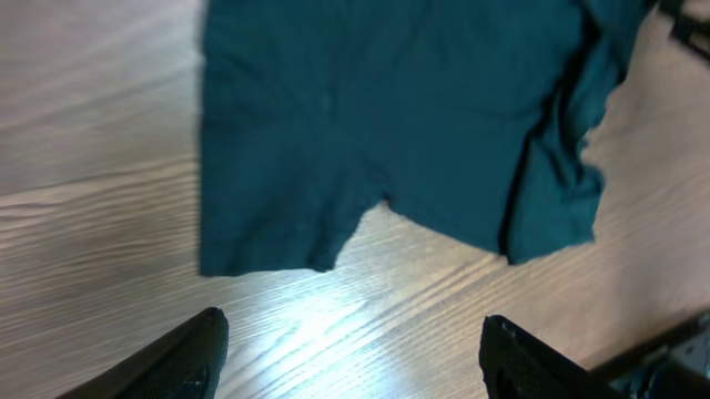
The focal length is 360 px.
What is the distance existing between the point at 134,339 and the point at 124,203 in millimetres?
106

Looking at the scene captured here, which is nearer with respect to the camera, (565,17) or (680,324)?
(565,17)

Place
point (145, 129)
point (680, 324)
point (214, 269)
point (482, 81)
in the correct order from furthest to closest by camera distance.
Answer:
point (680, 324) → point (482, 81) → point (214, 269) → point (145, 129)

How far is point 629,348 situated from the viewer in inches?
18.45

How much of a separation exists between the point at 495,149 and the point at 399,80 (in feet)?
0.390

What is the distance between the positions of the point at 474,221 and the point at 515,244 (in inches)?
2.05

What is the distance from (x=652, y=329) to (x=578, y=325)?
0.140 metres

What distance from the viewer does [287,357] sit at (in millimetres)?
316

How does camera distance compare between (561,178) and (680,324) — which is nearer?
(561,178)

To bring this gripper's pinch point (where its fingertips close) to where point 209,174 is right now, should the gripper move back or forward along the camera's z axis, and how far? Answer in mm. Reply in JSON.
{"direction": "forward", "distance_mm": 176}

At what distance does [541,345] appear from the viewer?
73 millimetres

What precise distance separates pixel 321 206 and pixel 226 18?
15.7 centimetres

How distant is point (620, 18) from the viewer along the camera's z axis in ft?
1.200

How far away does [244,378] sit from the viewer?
30.7 cm

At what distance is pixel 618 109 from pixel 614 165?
0.205 ft

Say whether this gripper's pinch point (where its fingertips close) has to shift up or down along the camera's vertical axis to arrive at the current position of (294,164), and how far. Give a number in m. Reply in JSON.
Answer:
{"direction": "up", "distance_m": 0.062}

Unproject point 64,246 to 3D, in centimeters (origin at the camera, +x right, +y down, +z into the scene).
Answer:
(-20.3, 3.2, 24.9)

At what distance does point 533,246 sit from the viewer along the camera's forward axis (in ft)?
1.224

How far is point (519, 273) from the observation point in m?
0.386

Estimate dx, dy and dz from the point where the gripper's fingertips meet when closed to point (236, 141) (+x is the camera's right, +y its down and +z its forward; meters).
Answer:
(-0.090, -0.078, 0.178)

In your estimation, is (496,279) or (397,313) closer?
(397,313)

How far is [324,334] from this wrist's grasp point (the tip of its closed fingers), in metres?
0.246

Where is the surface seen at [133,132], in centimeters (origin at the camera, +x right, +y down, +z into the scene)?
(-15.6, -4.8, 25.1)

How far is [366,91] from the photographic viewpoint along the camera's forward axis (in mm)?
299

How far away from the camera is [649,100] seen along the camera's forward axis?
1.332ft

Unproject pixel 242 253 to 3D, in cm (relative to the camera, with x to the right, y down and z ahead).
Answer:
(-9.1, 4.2, 28.8)

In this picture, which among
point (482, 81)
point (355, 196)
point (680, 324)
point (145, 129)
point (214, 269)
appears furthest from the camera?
point (680, 324)
